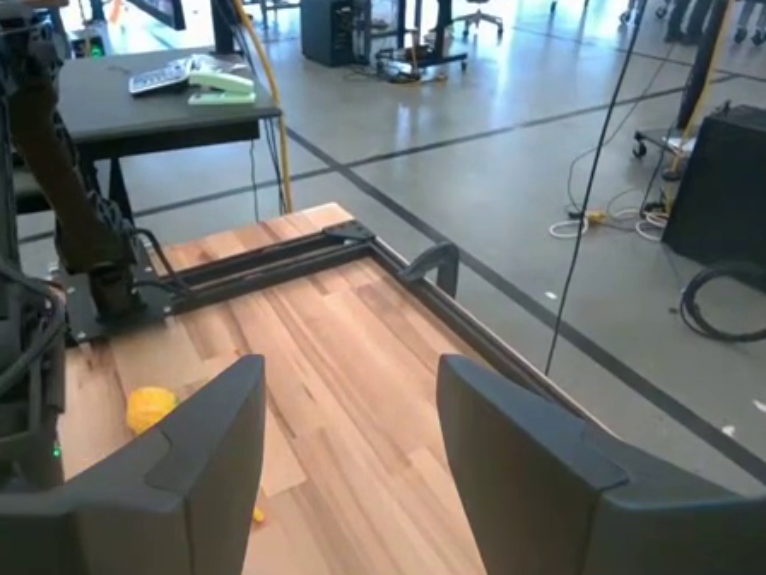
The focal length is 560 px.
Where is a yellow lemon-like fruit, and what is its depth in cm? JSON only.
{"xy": [153, 401], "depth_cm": 55.4}
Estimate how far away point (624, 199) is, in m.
2.740
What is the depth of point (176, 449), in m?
0.066
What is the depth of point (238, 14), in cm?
115.4
